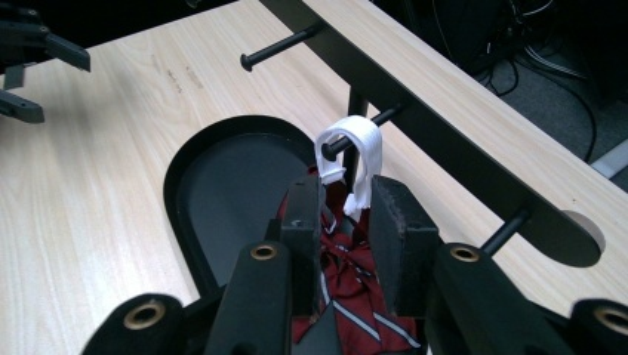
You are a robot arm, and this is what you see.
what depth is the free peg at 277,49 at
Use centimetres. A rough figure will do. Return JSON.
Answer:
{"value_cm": 16}
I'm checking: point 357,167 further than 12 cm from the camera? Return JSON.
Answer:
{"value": true}
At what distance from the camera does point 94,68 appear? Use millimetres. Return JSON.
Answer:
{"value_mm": 438}
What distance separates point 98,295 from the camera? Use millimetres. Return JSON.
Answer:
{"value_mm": 276}
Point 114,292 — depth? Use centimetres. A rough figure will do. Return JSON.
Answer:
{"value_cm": 28}
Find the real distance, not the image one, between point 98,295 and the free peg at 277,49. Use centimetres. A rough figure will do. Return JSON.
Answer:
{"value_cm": 26}
